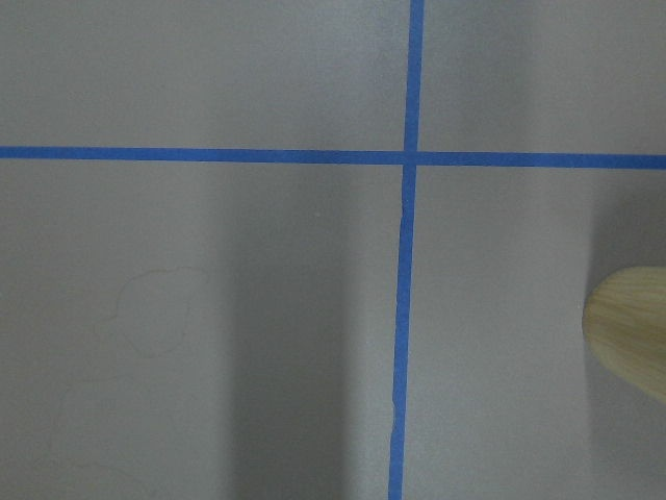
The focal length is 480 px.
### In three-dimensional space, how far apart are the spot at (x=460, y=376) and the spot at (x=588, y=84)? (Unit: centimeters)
22.5 cm

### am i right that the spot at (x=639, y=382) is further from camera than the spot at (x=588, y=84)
no

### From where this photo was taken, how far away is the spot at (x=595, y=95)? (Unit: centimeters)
33.6 cm

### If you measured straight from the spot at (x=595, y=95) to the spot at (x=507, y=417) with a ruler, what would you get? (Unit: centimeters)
23.6 cm

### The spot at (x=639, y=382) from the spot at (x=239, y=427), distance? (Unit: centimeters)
27.1 cm

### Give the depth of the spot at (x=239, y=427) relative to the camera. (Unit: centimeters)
37.0 cm

